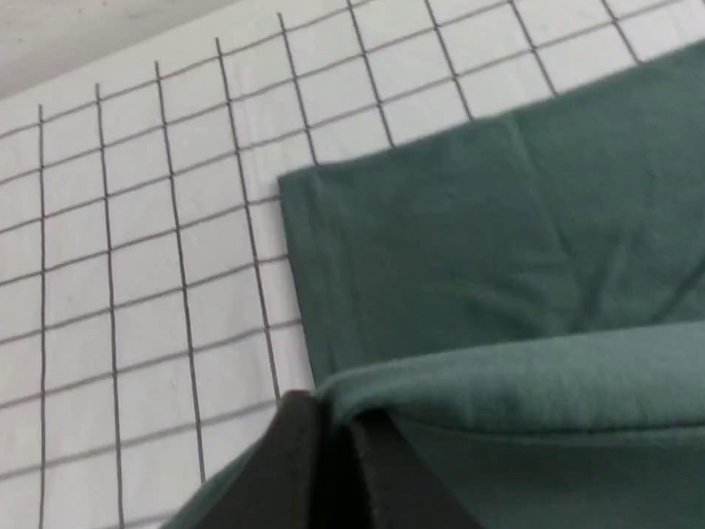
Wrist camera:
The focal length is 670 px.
Q: Is the camera more than 20 centimetres away from the spot at (277, 213)?
A: Yes B: No
A: A
Q: Tell me how far into the scene the spot at (418, 105) sits, measured from the camera.
A: 6.5 centimetres B: 22.2 centimetres C: 40.9 centimetres D: 12.0 centimetres
A: C
Q: What's the camera's distance to the spot at (319, 101)?
A: 26.8 centimetres B: 43.1 centimetres
A: B
Q: Measure how much further back the spot at (71, 183) is relative to the spot at (520, 220).
A: 29.9 centimetres B: 13.9 centimetres C: 9.4 centimetres D: 20.4 centimetres
A: C
